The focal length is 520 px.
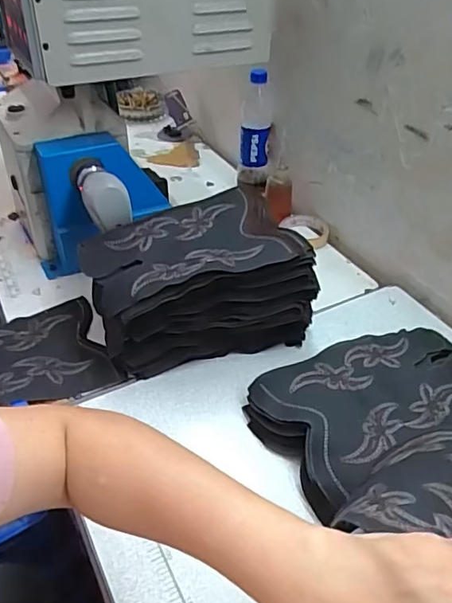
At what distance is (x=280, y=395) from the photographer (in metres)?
0.576

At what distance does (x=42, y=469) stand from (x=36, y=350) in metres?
0.372

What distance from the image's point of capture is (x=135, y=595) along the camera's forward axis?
459 mm

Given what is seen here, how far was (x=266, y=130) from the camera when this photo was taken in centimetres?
96.1

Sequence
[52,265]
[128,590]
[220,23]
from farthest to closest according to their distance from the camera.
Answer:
[52,265]
[220,23]
[128,590]

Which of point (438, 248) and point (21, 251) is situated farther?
point (21, 251)

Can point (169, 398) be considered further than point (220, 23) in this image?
No

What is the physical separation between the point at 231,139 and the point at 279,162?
54.2 cm

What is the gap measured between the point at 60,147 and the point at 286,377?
46.0cm

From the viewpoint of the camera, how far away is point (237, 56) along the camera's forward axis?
0.748 m

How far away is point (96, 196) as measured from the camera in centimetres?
70.0

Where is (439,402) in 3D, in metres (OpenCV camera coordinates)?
(0.233, 0.110, 0.559)

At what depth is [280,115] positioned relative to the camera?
0.962 meters

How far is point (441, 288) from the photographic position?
2.447ft

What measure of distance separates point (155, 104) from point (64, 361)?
2.796ft

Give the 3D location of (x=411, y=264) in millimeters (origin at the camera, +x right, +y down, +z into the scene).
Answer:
(282, -57, 781)

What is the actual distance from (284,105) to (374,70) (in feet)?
0.840

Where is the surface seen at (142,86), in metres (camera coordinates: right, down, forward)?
(-0.217, -0.563, 1.361)

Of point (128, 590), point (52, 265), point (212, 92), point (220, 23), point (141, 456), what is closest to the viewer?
point (141, 456)

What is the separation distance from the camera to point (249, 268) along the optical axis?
0.605 meters

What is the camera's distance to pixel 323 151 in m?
0.885

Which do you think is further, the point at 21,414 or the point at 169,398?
the point at 169,398
